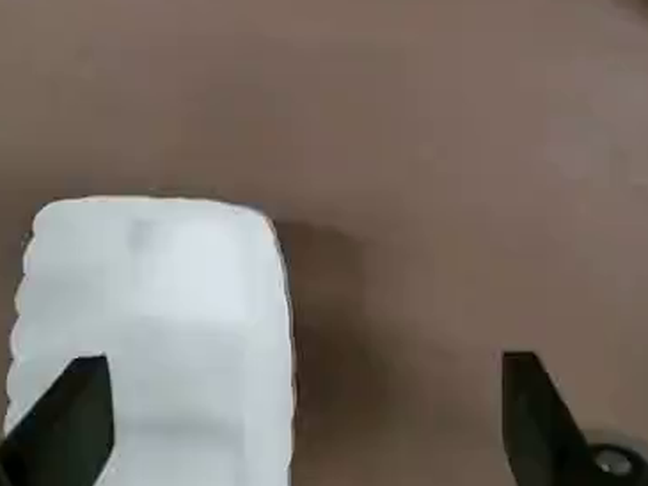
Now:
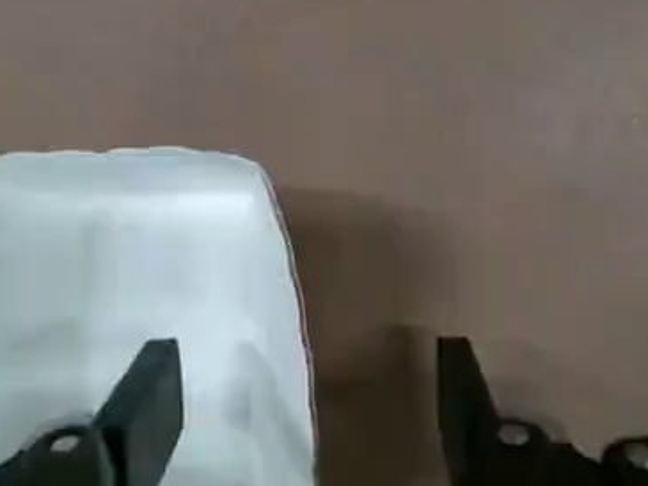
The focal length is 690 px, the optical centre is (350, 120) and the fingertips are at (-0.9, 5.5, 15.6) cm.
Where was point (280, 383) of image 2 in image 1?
[271, 367]
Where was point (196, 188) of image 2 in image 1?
[224, 229]
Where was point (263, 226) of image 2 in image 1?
[269, 254]
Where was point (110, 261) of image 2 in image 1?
[161, 271]
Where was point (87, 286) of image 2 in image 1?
[144, 286]
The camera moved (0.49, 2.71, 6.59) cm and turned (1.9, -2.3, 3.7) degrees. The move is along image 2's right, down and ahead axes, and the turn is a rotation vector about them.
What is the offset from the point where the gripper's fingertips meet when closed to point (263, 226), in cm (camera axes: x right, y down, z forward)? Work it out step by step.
Match in image 1: (269, 254)
Lens distortion: small
Without the rotation = (269, 254) rotated by (-1.9, 2.3, -3.7) degrees = (306, 281)
Shift in y = 281 - 226 = 55 px
Pixels from centre = 281 - 120 = 161 px
Depth = (focal length * move down - pixels from centre * move ahead) / shift = (690 * 2.71 - 161 * 6.59) / 55 = (1869.9 - 1060.99) / 55 = 808.91 / 55 = 14.7 cm
Right of the camera = (x - centre x) * depth / focal length = (263 - 350) * 14.7 / 690 = -1.9 cm
Down from the camera = (y - centre y) * depth / focal length = (226 - 120) * 14.7 / 690 = 2.3 cm
Offset = (right, down, depth) - fingertips = (-1.9, 2.3, 14.7) - (-0.9, 5.5, 15.6) = (-1.0, -3.2, -0.9) cm
Between the fingers? no
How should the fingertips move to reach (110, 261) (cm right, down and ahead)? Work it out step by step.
Match in image 1: (161, 271)
Lens distortion: small
Without the rotation = (161, 271) rotated by (-1.9, 2.3, -3.7) degrees = (200, 305)
Shift in x = 200 - 110 = 90 px
Pixels from centre = 200 - 350 = -150 px
Depth = (focal length * move right - pixels from centre * move ahead) / shift = (690 * 0.49 - (-150) * 6.59) / 90 = (338.1 - (-988.5)) / 90 = 1326.6 / 90 = 14.7 cm
Right of the camera = (x - centre x) * depth / focal length = (110 - 350) * 14.7 / 690 = -5.1 cm
Down from the camera = (y - centre y) * depth / focal length = (261 - 120) * 14.7 / 690 = 3.0 cm
Offset = (right, down, depth) - fingertips = (-5.1, 3.0, 14.7) - (-0.9, 5.5, 15.6) = (-4.2, -2.5, -0.9) cm
Between the fingers? no
